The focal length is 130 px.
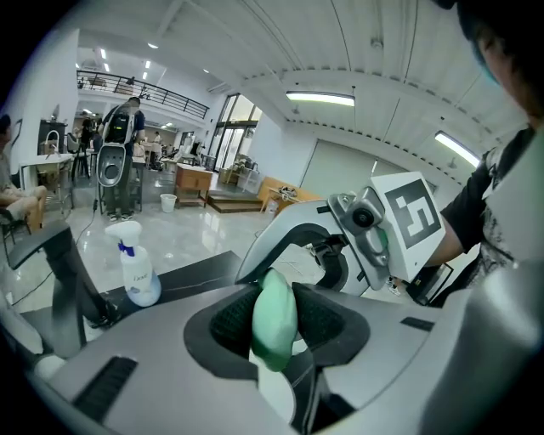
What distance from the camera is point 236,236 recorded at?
2.038 metres

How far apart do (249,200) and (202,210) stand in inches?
55.25

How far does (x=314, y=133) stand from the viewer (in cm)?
324.8

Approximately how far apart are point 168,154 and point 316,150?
494.9 cm

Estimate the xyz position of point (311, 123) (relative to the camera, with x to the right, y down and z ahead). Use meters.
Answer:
(1.084, -2.826, 3.166)

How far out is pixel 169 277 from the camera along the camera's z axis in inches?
9.44

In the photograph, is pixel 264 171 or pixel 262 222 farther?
pixel 264 171

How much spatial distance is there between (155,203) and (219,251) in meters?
1.662

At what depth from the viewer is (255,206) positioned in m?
3.558

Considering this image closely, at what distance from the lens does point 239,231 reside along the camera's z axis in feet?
7.277

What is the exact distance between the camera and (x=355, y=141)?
2716 mm

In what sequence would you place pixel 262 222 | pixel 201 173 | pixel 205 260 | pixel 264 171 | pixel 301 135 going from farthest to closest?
pixel 264 171 > pixel 301 135 > pixel 262 222 > pixel 201 173 > pixel 205 260

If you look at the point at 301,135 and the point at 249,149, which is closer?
the point at 301,135

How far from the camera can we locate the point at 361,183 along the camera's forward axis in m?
2.962

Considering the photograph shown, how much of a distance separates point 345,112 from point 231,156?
4.718 meters

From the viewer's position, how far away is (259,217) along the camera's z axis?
3112mm

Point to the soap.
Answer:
(274, 327)

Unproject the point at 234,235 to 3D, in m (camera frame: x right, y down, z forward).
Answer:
(-0.657, 0.261, 2.030)
